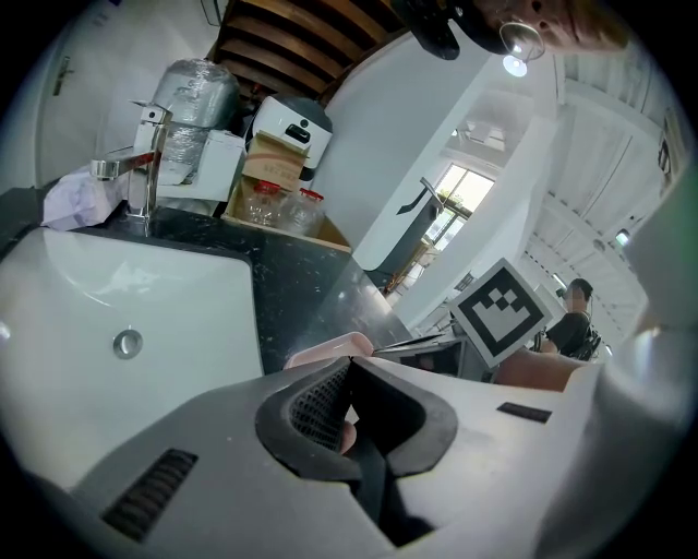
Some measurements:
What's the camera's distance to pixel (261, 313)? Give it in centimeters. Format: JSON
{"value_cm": 18.8}
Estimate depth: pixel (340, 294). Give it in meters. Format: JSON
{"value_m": 0.312}
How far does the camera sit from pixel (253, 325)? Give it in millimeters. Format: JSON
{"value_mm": 176}
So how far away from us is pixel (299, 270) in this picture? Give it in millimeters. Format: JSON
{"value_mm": 301}
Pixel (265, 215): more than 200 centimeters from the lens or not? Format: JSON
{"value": false}
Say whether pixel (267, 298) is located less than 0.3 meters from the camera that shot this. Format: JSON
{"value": true}
